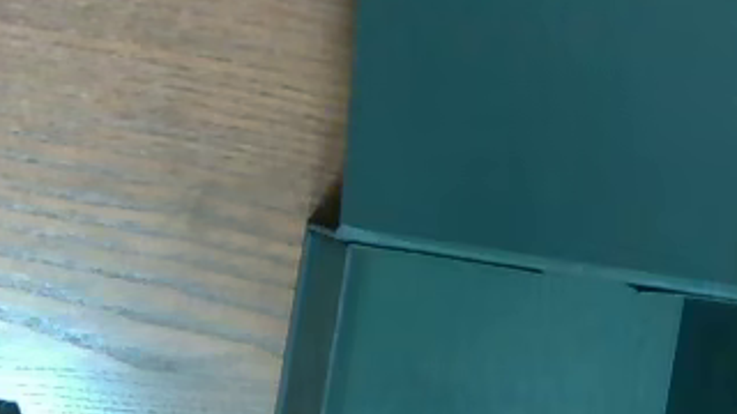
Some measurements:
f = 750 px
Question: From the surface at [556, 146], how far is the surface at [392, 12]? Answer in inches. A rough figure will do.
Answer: 3 in

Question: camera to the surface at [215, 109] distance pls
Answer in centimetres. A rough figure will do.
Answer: 33 cm

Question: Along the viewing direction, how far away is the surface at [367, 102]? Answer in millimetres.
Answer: 291 mm

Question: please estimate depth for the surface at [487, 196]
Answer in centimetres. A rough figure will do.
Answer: 29 cm

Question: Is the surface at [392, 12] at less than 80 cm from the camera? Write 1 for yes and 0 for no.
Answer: 1

